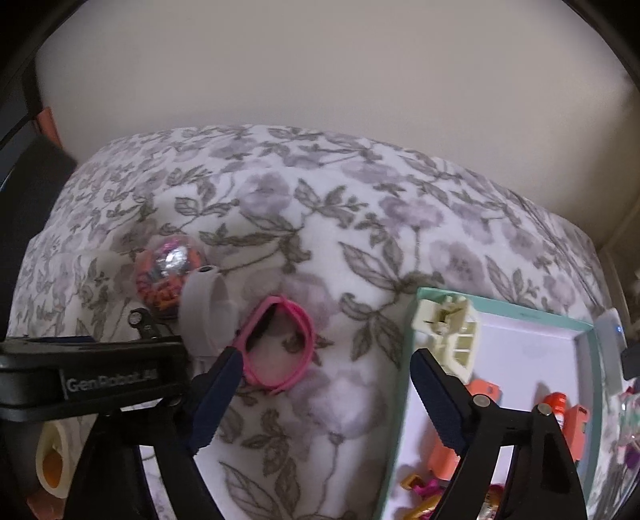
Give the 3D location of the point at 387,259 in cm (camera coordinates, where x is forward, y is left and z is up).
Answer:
(20.5, -5.4, 1.9)

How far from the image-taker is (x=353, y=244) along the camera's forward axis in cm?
21.2

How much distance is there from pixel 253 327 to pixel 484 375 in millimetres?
173

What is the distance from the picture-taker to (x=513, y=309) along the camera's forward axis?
0.498 ft

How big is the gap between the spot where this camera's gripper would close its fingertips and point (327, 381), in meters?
0.037

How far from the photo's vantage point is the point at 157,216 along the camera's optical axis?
0.236 metres

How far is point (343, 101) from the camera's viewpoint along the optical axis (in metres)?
0.302

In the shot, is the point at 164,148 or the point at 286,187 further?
the point at 164,148

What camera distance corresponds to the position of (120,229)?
228mm

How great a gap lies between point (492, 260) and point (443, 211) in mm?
77

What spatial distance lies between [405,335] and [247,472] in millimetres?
143

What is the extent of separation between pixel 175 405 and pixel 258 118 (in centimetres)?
45.3

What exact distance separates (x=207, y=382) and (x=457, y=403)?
8.7 cm

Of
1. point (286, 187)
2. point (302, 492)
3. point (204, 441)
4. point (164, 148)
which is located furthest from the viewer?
point (164, 148)

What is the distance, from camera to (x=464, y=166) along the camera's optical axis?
309mm

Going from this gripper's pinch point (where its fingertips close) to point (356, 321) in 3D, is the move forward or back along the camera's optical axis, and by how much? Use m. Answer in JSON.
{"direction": "forward", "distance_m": 0.046}

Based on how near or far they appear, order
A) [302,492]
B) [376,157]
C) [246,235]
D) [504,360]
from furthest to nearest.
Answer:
[376,157]
[246,235]
[504,360]
[302,492]

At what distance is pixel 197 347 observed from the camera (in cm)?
13.7

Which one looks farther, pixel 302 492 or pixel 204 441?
pixel 302 492

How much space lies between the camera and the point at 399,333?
17.1 centimetres

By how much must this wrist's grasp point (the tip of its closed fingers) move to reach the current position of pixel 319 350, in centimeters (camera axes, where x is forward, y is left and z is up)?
(3.5, 0.5, -1.0)

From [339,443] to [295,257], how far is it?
146 mm

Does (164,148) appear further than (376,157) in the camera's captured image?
Yes

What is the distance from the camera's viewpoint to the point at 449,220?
235 millimetres

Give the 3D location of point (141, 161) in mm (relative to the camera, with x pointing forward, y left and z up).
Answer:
(324, 343, 225)

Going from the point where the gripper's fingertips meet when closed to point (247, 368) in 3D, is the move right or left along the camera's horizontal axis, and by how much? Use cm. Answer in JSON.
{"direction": "left", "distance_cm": 4.9}

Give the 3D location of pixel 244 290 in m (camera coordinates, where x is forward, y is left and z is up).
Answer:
(0.187, 0.063, -0.007)
